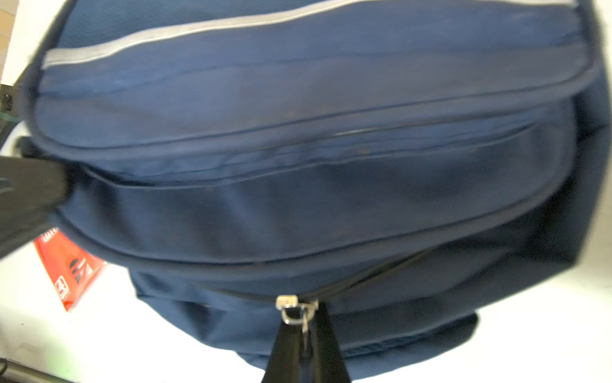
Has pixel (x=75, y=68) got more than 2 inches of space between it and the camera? Yes.
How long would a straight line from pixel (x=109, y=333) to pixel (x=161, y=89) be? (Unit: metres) Approx. 0.313 metres.
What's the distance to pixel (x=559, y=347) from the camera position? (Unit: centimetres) Approx. 17.1 centimetres.
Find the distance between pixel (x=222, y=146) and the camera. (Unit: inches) Approx. 3.0 inches.
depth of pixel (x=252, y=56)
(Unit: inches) Approx. 3.2 inches.
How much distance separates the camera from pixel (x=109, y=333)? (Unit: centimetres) Approx. 27.0 centimetres.
